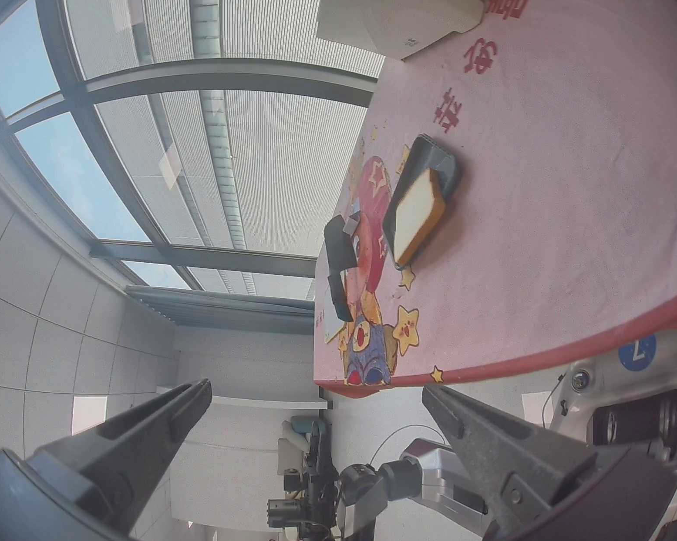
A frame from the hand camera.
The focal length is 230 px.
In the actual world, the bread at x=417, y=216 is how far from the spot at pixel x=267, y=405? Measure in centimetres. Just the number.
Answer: 376
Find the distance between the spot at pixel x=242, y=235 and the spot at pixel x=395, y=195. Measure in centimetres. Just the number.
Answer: 148
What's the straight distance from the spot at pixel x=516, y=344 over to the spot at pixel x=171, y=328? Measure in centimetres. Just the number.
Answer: 437
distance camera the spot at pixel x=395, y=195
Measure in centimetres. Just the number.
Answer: 32
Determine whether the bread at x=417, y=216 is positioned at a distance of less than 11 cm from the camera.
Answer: no
